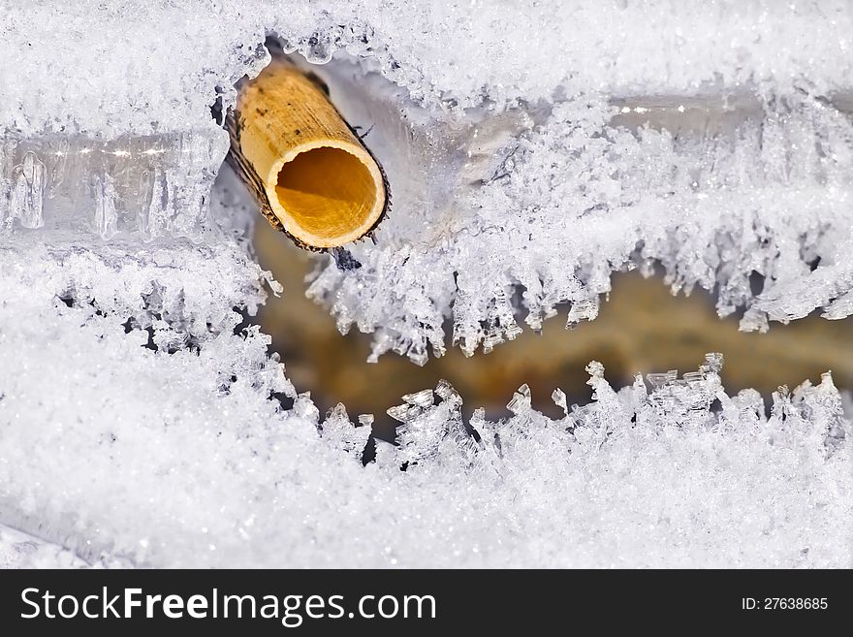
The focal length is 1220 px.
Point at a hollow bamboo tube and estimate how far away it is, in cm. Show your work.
Pixel: (303, 160)
Opposite edges: (251, 80), (354, 239)
Size in the image = √((354 - 251)² + (239 - 80)²) = 189 px
Physical size ≈ 1.6 cm
Depth = focal length × physical size / size in the image = 1220 × 1.6 / 189 = 10.3 cm
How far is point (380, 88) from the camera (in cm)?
11.0
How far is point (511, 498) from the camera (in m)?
0.11
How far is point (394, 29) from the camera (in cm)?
10.6
